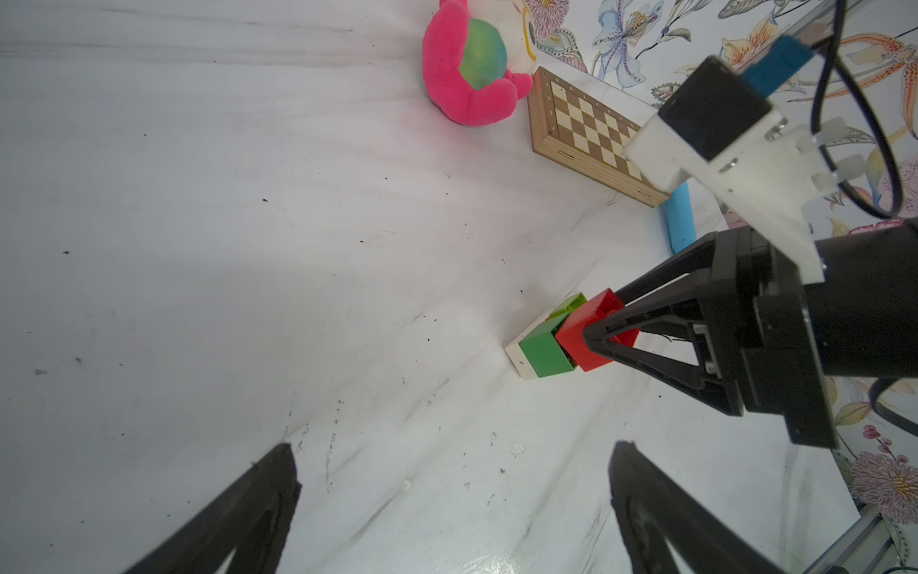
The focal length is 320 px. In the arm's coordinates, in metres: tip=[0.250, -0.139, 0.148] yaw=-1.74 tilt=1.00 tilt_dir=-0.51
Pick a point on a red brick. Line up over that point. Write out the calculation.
Red brick: at (585, 328)
Where the gripper would land: (357, 453)
Offset right in the image ~ 0.112 m
Offset up in the image ~ 0.065 m
Image right, in the arm's axes = (cos(yaw), sin(yaw)) = (cos(-1.74), sin(-1.74)) = (-0.168, -0.986)
Image up, in the arm's axes = (-sin(yaw), cos(yaw)) = (0.986, -0.168)
Move = offset right * image right + offset up * image up = 0.112 * (-0.168, -0.986) + 0.065 * (0.986, -0.168) = (0.045, -0.121) m
Target = tip + move = (0.250, -0.139) + (0.045, -0.121) = (0.295, -0.260) m
Length of the move = sqrt(0.045**2 + (-0.121)**2) = 0.129 m
Lined up to begin with (within 0.02 m)? 0.129 >= 0.02, so no
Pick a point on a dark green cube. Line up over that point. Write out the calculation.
Dark green cube: at (544, 351)
Where the gripper would land: (357, 453)
Offset right in the image ~ 0.124 m
Offset up in the image ~ 0.064 m
Image right, in the arm's axes = (cos(yaw), sin(yaw)) = (cos(-1.74), sin(-1.74)) = (-0.168, -0.986)
Image up, in the arm's axes = (-sin(yaw), cos(yaw)) = (0.986, -0.168)
Move = offset right * image right + offset up * image up = 0.124 * (-0.168, -0.986) + 0.064 * (0.986, -0.168) = (0.042, -0.133) m
Target = tip + move = (0.250, -0.139) + (0.042, -0.133) = (0.292, -0.272) m
Length of the move = sqrt(0.042**2 + (-0.133)**2) = 0.139 m
Lined up to begin with (within 0.02 m)? 0.139 >= 0.02, so no
